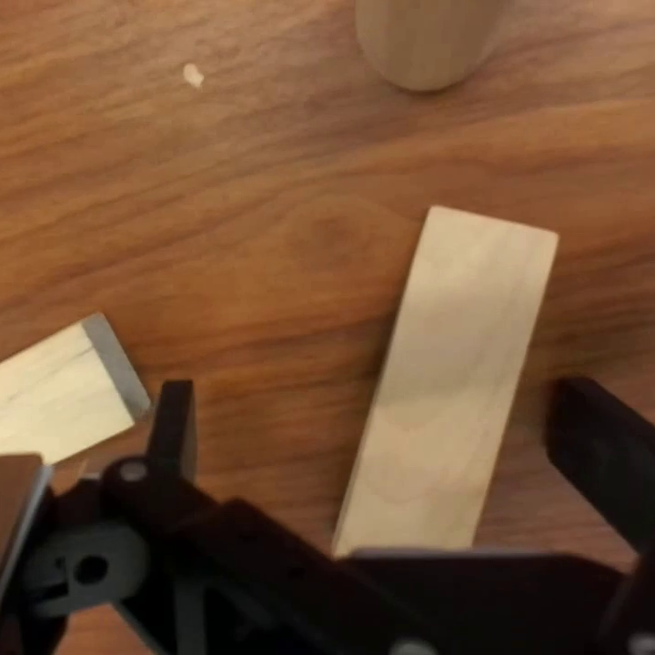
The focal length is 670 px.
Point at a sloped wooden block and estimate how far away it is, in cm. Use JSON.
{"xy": [447, 391], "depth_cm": 16.2}
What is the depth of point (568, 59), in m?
0.148
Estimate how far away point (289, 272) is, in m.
0.170
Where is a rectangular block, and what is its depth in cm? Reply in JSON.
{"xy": [24, 408], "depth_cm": 17.5}
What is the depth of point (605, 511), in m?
0.139
